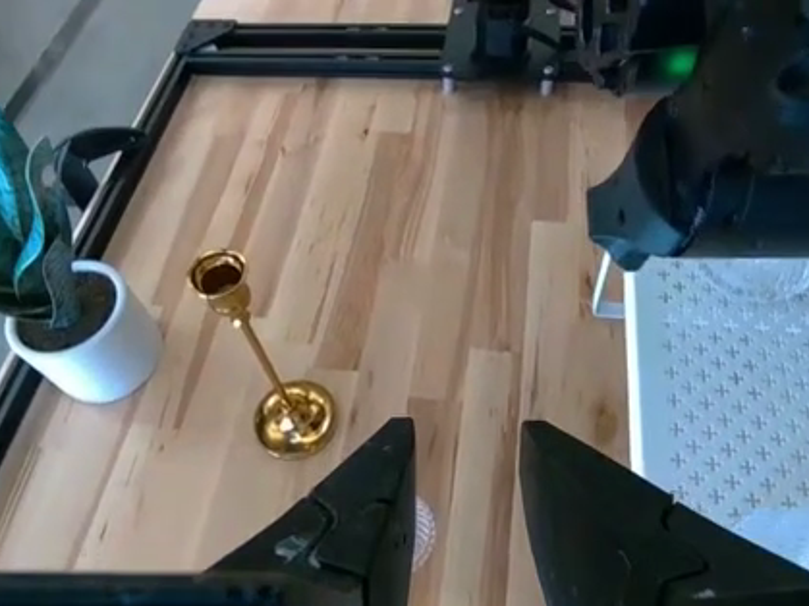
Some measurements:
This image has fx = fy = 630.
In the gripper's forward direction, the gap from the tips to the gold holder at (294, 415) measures 0.35m.
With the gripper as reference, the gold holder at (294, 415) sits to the left.
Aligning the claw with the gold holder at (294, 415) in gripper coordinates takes 0.10m to the left and 0.16m down.
